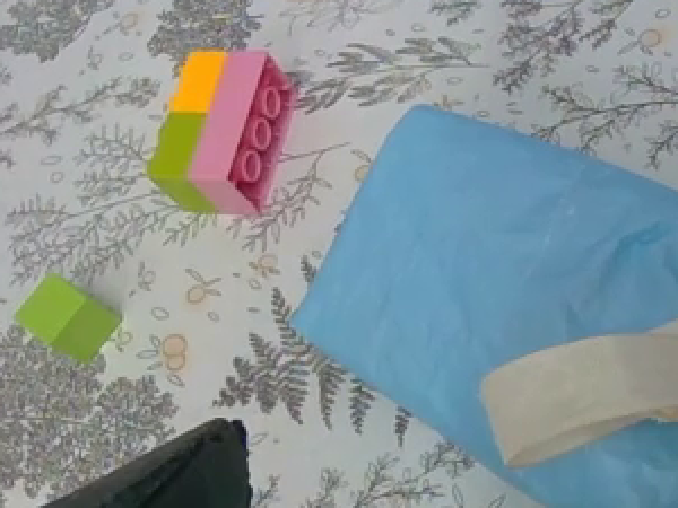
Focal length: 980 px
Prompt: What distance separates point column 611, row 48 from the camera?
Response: 41.1 cm

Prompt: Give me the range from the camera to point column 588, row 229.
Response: 30.7 cm

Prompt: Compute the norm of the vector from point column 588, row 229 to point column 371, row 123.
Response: 15.5 cm

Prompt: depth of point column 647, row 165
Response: 37.9 cm

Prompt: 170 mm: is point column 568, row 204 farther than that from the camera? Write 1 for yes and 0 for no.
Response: 1

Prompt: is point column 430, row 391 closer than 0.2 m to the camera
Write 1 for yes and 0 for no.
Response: 0

